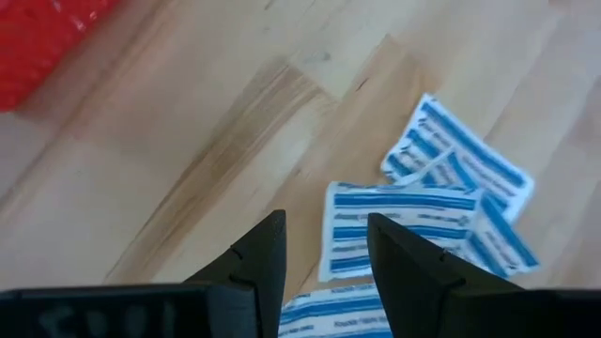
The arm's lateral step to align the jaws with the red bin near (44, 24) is 11 centimeters left.
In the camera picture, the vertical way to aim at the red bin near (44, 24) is up.
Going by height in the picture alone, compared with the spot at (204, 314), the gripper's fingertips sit higher.
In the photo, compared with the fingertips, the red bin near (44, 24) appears higher.
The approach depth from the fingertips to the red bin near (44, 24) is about 3 centimeters.
